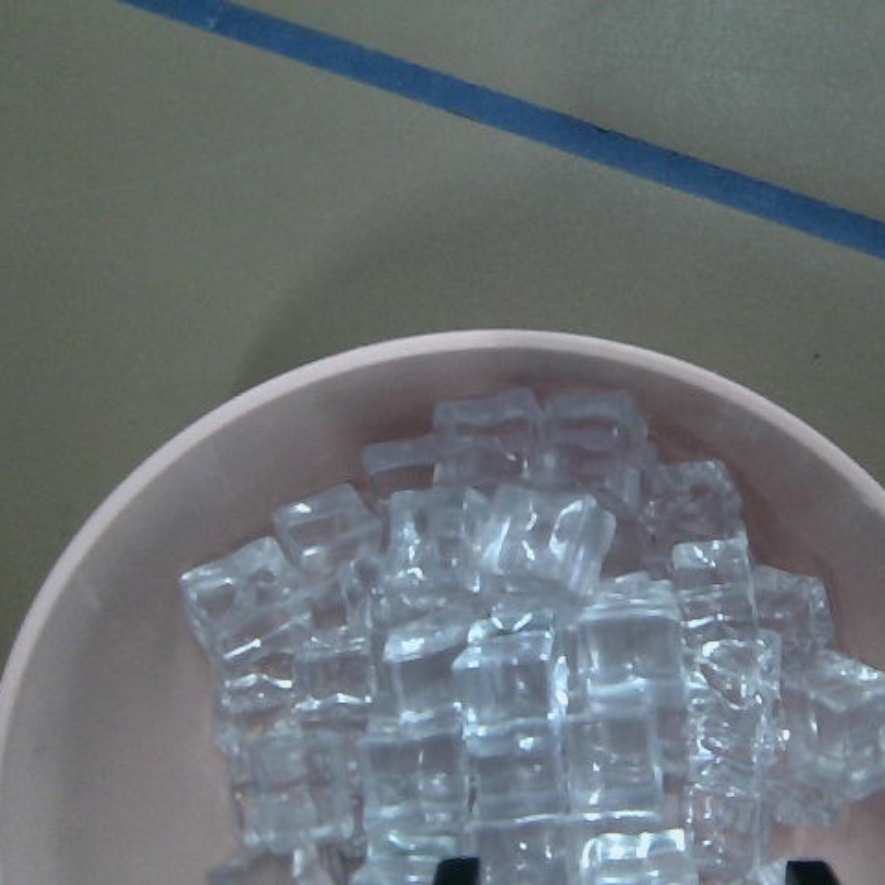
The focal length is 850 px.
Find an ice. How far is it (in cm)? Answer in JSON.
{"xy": [616, 858], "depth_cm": 20.2}
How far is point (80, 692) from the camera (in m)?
0.181
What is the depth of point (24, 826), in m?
0.171
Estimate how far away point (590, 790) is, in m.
0.203
